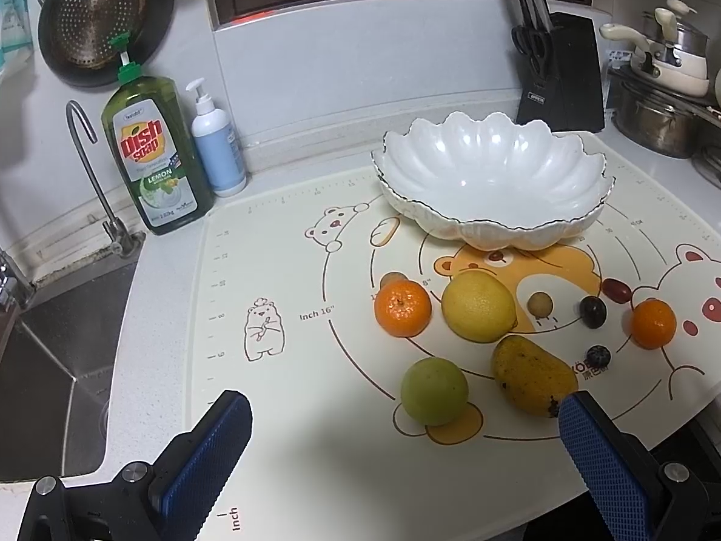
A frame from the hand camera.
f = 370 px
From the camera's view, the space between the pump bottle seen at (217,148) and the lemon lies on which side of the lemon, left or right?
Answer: Left.
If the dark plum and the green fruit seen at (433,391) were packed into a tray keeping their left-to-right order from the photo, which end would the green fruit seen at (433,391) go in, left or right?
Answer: Left.
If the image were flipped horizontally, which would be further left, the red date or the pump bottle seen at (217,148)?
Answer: The red date.
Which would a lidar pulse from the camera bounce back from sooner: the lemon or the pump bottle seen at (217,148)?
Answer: The lemon.
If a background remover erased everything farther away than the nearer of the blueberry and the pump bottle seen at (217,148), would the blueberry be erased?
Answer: No.
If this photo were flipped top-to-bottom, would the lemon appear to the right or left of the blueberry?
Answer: Left.
